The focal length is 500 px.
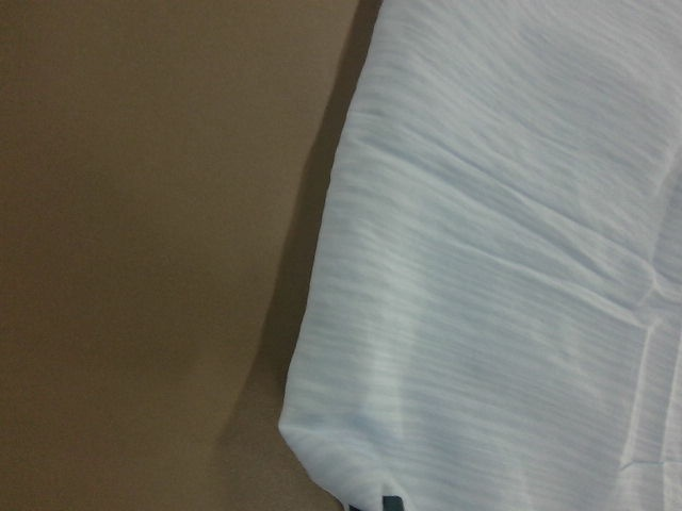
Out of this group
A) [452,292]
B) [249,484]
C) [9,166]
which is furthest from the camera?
[452,292]

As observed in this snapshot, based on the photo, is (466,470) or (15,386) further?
(466,470)

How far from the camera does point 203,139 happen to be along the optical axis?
162 millimetres

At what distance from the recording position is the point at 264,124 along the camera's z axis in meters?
0.17

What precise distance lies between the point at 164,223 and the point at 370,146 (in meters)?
0.07

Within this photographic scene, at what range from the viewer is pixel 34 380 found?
148mm

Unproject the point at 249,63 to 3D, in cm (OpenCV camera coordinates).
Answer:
(-3.1, -6.6, 16.7)

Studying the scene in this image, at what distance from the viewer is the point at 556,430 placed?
20.6cm

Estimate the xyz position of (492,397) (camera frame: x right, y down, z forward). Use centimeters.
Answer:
(6.0, 5.5, 19.6)

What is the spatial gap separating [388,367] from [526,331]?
6.2cm

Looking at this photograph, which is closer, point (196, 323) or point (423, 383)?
point (196, 323)

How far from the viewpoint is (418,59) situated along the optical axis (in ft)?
0.60

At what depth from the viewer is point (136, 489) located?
157 mm

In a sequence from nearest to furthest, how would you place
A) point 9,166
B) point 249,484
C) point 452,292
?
point 9,166, point 249,484, point 452,292

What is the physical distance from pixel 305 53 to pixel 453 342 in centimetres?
11.9

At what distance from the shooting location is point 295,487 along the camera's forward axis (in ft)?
0.57

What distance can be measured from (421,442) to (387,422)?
0.058ft

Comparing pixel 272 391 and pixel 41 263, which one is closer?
pixel 41 263

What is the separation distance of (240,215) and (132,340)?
52 millimetres

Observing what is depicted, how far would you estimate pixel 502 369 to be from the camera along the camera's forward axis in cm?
19.7

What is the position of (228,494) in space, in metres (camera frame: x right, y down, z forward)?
(-0.038, 0.079, 0.166)

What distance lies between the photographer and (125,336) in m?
0.16

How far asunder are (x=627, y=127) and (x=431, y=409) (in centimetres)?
14.9
